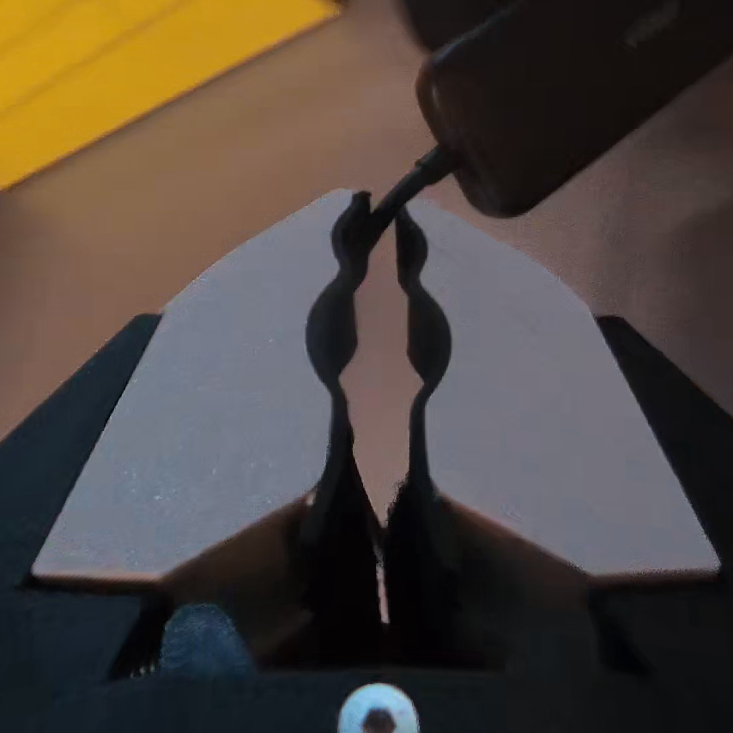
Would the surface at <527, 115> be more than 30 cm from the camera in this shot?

Nope

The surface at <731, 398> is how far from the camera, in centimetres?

18.1 cm

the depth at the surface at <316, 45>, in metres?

0.282 m

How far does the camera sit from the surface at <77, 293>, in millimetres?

358 mm

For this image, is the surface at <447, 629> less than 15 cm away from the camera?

Nope

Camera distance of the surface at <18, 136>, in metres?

0.349 m

